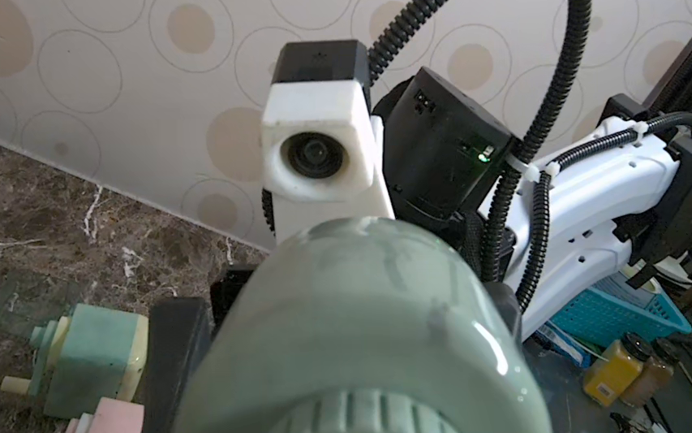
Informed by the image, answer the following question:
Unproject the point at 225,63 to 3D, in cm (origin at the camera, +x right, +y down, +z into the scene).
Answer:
(-15.3, -18.4, 68.5)

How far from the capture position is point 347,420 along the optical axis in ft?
0.243

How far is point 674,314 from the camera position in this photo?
90.6 cm

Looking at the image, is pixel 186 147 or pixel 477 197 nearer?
pixel 477 197

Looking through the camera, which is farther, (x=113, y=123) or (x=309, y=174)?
(x=113, y=123)

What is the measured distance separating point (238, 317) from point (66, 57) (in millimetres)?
716

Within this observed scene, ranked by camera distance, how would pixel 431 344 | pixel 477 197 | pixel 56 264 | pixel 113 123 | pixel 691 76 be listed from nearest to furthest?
1. pixel 431 344
2. pixel 477 197
3. pixel 56 264
4. pixel 691 76
5. pixel 113 123

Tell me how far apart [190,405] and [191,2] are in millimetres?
646

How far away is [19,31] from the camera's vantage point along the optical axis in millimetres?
669

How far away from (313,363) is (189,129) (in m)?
0.699

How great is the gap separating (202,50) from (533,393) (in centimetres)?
66.9

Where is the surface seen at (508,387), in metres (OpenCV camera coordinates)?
(0.023, 0.022, 0.079)

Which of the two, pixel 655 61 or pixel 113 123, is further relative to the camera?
pixel 113 123

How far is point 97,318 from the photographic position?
1.497ft

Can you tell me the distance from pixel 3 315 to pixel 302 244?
1.696 ft

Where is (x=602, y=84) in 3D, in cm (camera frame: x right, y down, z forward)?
(33.3, -16.1, 68.8)

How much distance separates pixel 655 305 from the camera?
0.904 m

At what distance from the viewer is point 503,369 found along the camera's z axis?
7.9cm

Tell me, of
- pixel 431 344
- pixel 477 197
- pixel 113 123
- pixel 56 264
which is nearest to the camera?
pixel 431 344

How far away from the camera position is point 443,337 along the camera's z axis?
7.8 cm

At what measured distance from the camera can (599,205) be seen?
1.378 feet

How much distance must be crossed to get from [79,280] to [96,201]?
0.128 m

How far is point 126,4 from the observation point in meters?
0.649
